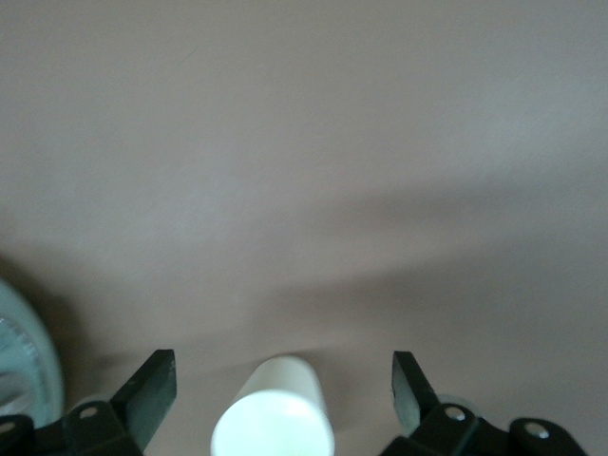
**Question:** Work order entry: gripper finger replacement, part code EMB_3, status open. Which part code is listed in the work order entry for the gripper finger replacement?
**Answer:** The part code listed is EMB_3.

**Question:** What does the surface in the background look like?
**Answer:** It is a plain, smooth, pale greyish surface with soft shadows on it.

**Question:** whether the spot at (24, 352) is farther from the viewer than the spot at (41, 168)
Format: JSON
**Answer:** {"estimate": false}

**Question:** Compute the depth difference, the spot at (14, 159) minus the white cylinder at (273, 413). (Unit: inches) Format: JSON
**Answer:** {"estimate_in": 3.1}

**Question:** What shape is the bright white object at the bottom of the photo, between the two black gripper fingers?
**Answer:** It is a cylinder with a round end.

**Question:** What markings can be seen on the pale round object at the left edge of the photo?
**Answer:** Small faint marks along a curve

